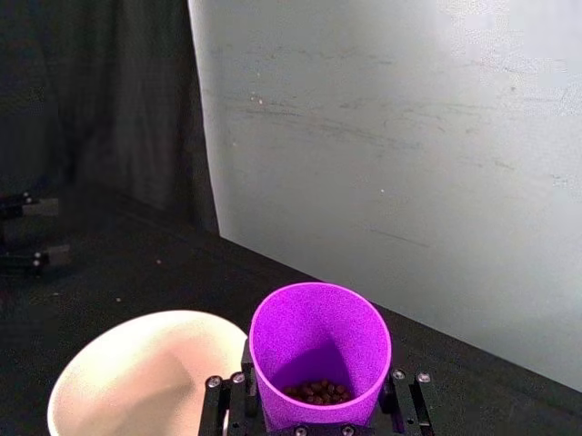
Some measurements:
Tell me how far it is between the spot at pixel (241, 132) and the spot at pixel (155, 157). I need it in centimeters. 22.9 cm
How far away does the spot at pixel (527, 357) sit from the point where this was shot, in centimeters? 65.3 cm
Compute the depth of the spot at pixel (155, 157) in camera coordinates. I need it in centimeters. 90.3 cm
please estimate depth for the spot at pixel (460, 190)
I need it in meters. 0.628 m
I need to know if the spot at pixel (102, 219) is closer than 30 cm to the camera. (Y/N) N
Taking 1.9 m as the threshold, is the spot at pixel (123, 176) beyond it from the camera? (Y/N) N
